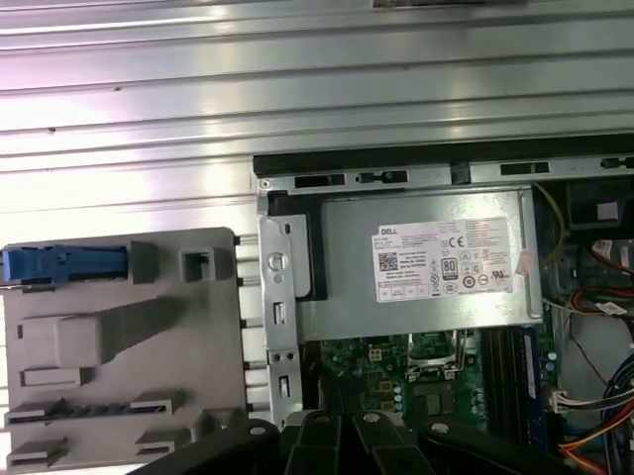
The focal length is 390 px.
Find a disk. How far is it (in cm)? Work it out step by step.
Position in the image: (65, 264)
Endpoints: (64, 244), (64, 283)
Size in the image = 283 - 244 = 39 px
Physical size: about 2.5 cm
Distance from the camera = focal length * physical size / size in the image = 390 * 2.5 / 39 = 25.0 cm
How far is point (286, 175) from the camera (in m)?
0.21
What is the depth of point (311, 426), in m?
0.11
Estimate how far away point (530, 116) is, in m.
0.39
